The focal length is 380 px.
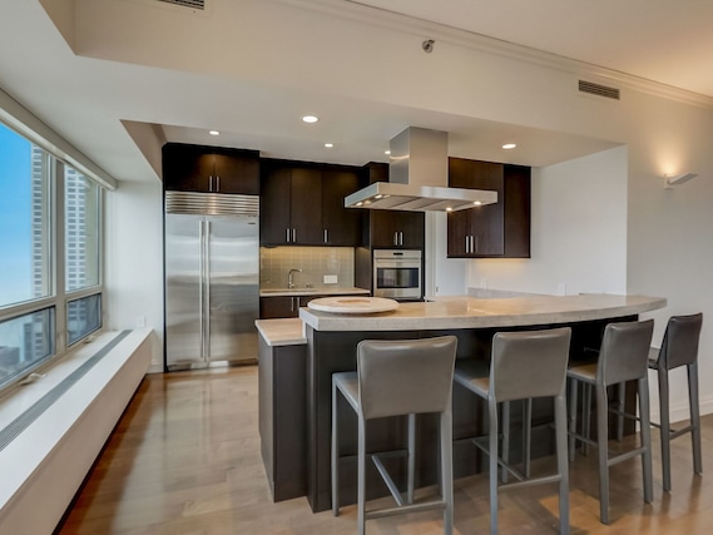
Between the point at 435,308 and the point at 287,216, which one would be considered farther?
the point at 287,216

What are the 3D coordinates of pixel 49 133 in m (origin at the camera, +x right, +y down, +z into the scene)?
(-1.99, -0.87, 2.42)

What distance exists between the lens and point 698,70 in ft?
9.21

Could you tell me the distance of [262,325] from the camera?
8.24 ft

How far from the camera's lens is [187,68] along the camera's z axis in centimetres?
180

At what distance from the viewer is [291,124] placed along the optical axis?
8.37 ft

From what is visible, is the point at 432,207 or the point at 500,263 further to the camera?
the point at 500,263

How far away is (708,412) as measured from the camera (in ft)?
11.2

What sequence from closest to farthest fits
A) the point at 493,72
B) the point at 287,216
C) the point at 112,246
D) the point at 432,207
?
the point at 493,72
the point at 432,207
the point at 112,246
the point at 287,216

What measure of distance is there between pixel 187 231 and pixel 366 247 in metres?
2.24

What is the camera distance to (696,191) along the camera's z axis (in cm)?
332

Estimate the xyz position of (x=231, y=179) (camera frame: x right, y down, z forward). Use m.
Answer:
(-1.48, -1.03, 4.42)

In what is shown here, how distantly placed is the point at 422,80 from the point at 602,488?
2.44m

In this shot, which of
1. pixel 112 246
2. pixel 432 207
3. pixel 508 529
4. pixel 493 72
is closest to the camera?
pixel 508 529

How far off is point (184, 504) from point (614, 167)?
386cm

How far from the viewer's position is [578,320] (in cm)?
215

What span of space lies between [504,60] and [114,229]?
13.4 feet

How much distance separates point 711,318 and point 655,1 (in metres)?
2.83

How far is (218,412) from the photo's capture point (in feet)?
10.7

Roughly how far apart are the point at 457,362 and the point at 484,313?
14.8 inches

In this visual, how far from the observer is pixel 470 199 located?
8.57 feet

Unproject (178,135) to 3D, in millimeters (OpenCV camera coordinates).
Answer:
(-1849, -1364, 3882)
